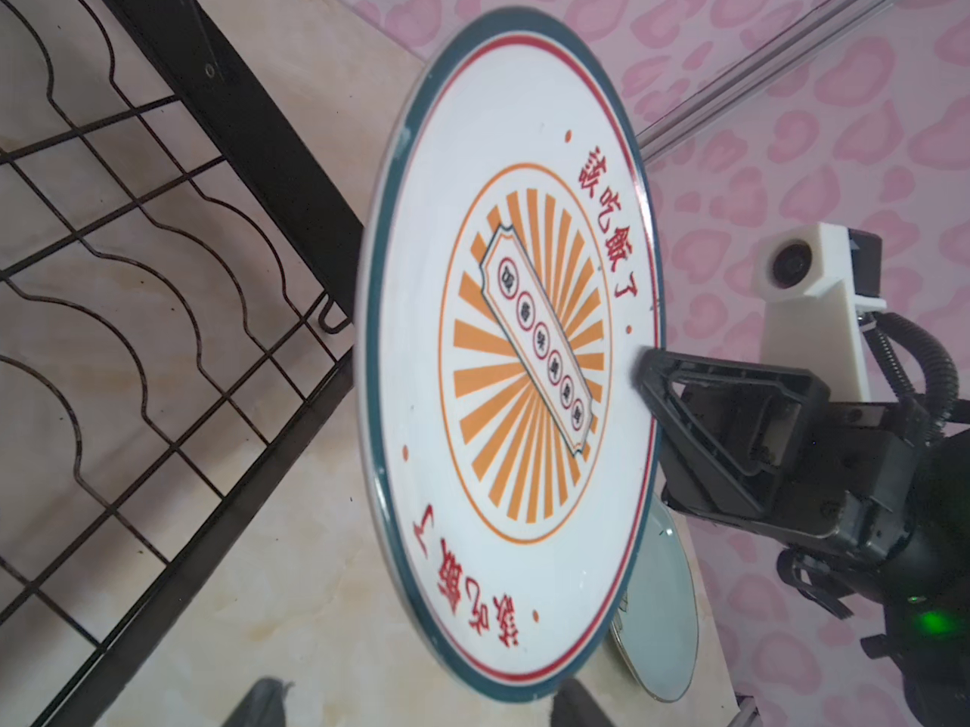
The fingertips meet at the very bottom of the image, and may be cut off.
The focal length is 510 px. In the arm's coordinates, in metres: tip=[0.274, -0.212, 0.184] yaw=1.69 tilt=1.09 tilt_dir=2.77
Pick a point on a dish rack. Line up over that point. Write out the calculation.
Dish rack: pixel (32, 227)
Where the gripper would land: (125, 688)
Error right in the image ≈ -0.078 m
Error up in the image ≈ 0.171 m
Image right, in the arm's axes = (cos(yaw), sin(yaw)) = (cos(1.69), sin(1.69)) = (-0.119, 0.993)
Image up, in the arm's axes = (-sin(yaw), cos(yaw)) = (-0.993, -0.119)
Move = error right × image right + error up × image up = -0.078 × (-0.119, 0.993) + 0.171 × (-0.993, -0.119) = (-0.161, -0.098) m
Target = tip + move = (0.274, -0.212) + (-0.161, -0.098) = (0.113, -0.310) m
Length of the move = √((-0.161)² + (-0.098)²) = 0.188 m
Lined up to begin with (within 0.02 m)? 0.188 ≥ 0.02, so no
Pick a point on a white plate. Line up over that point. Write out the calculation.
White plate: pixel (511, 318)
Where the gripper would land: (125, 688)
Error right in the image ≈ 0.034 m
Error up in the image ≈ 0.095 m
Image right, in the arm's axes = (cos(yaw), sin(yaw)) = (cos(1.69), sin(1.69)) = (-0.119, 0.993)
Image up, in the arm's axes = (-sin(yaw), cos(yaw)) = (-0.993, -0.119)
Move = error right × image right + error up × image up = 0.034 × (-0.119, 0.993) + 0.095 × (-0.993, -0.119) = (-0.098, 0.022) m
Target = tip + move = (0.274, -0.212) + (-0.098, 0.022) = (0.176, -0.190) m
Length of the move = √((-0.098)² + 0.022²) = 0.100 m
Lined up to begin with (within 0.02 m)? 0.100 ≥ 0.02, so no
